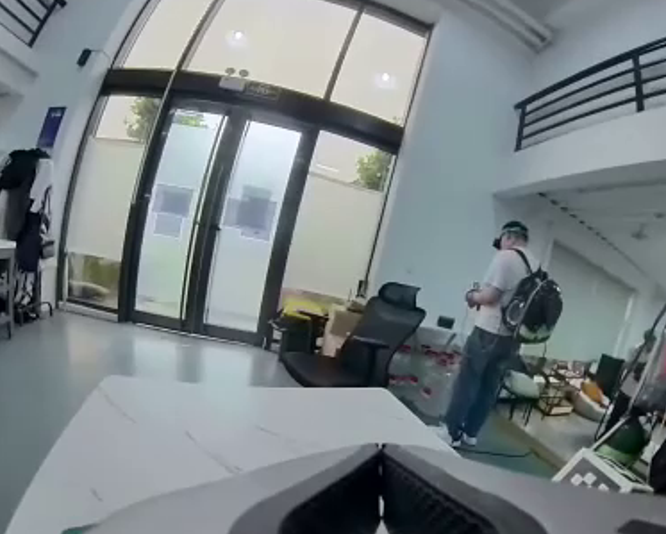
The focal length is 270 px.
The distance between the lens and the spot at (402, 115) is 2.98 meters.
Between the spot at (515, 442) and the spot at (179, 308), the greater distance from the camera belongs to the spot at (179, 308).
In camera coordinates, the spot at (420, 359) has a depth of 2.28 meters.
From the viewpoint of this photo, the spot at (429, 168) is 2.76 meters away.
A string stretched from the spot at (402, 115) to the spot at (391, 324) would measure 2.56 meters.
